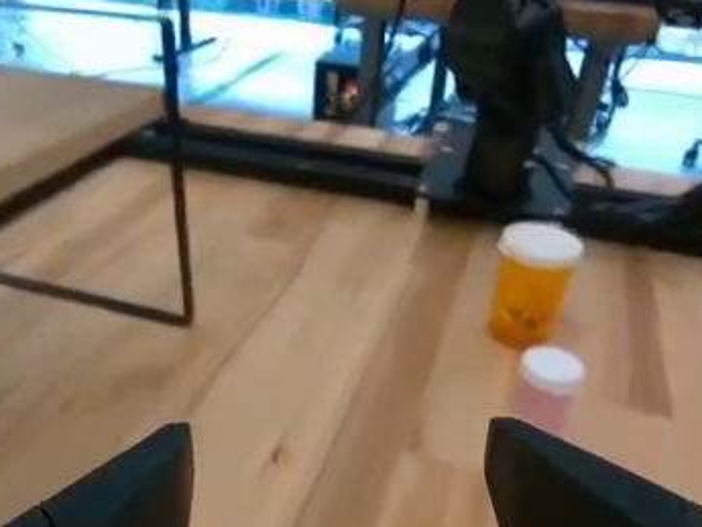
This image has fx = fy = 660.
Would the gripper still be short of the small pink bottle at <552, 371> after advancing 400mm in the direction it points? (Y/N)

N

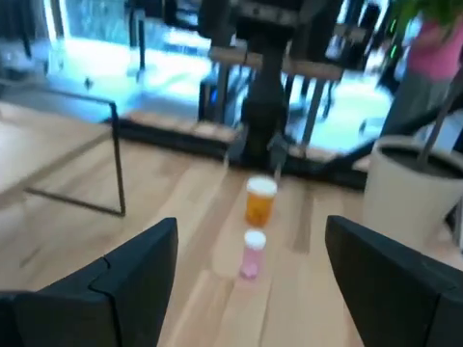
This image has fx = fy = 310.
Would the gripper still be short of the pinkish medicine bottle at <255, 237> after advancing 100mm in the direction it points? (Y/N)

Y

